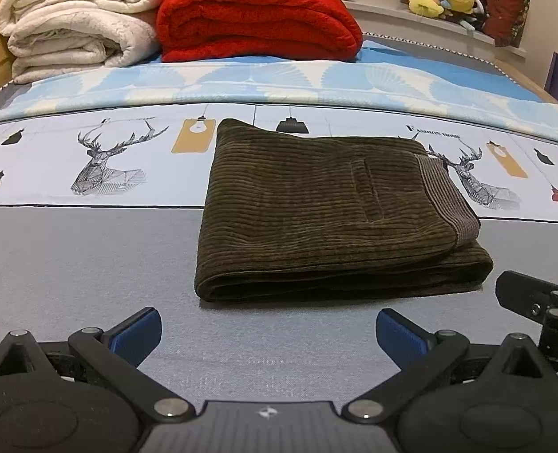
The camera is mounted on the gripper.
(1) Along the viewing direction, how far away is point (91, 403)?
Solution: 5.4 cm
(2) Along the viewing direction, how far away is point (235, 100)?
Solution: 67.7 cm
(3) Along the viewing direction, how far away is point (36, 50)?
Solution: 76.5 cm
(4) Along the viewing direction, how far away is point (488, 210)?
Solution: 46.9 cm
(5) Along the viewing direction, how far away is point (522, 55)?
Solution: 117.8 cm
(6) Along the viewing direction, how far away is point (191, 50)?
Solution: 83.0 cm
